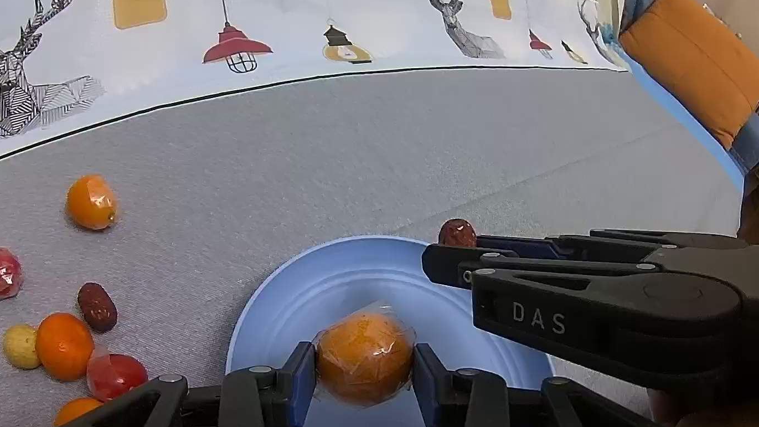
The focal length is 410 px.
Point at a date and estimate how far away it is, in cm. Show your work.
Position in the image: (458, 232)
Opposite edges: (439, 231), (476, 234)
Apparent size = sqrt((476 - 439)**2 + (234 - 231)**2) = 37 px
Real size ~ 1.9 cm
Distance = focal length * real size / apparent size = 410 * 1.9 / 37 = 21.1 cm
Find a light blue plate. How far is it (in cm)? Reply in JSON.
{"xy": [279, 304], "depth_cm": 23.4}
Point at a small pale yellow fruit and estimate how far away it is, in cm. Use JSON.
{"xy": [20, 347], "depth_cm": 16.1}
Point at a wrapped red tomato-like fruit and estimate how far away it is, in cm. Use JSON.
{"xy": [117, 376], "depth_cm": 17.2}
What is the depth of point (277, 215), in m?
0.294
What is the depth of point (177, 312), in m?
0.228
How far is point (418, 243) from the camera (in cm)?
27.5
